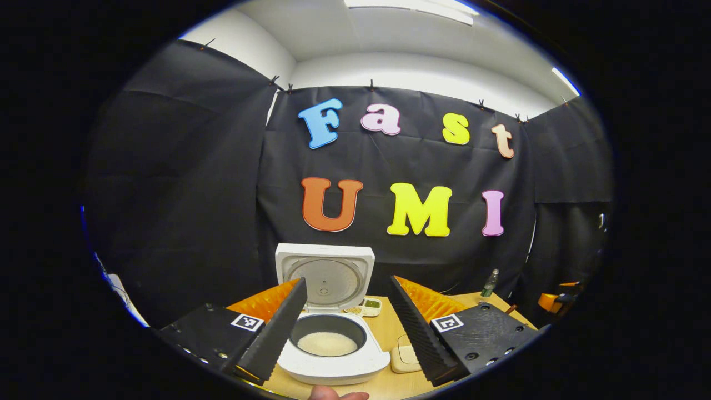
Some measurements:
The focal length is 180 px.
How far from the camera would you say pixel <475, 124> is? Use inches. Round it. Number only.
31
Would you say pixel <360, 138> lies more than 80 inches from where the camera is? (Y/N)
N
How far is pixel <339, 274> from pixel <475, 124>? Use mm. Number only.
1137
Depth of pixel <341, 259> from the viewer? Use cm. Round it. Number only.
37
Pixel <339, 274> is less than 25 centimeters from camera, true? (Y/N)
N
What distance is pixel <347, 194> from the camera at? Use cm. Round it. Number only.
89
